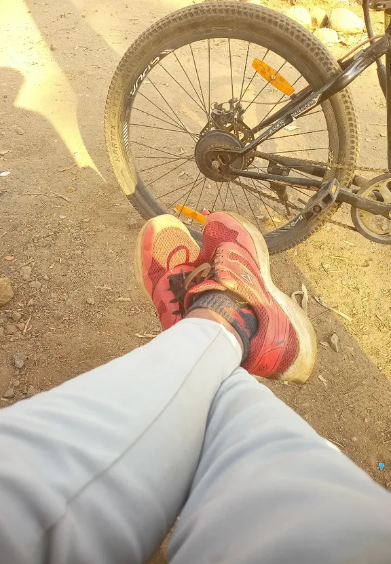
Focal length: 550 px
Q1. What is the depth value of the rock seen at (345, 21) in m? Tell me briefly.
A1. The depth is 2.03 meters.

Q2. I'd like the distance from the camera to the point at (168, 1). I need it in m. Tell me briefly.
A2. Somewhere near 2.28 meters.

Q3. distance from camera to the point at (88, 158) in m? Tell me briefly.
A3. That's 1.47 meters.

Q4. Estimate how far from the lens the point at (240, 307) is. I need it in m. Tell me briefly.
A4. Approximately 0.89 meters.

Q5. What's the camera's distance to the point at (390, 188) in m? Tell me briefly.
A5. About 1.07 meters.

Q6. Taking depth into account, what's the distance between the point at (240, 307) and the rock seen at (345, 21) in m? Tell me briefly.
A6. 1.59 meters or so.

